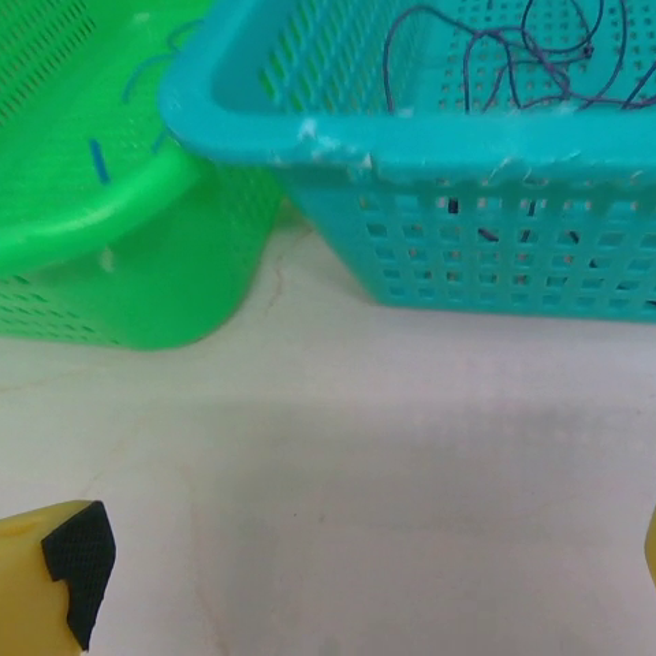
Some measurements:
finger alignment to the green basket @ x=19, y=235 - left by 9 centimetres and up by 4 centimetres
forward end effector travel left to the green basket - 6 centimetres
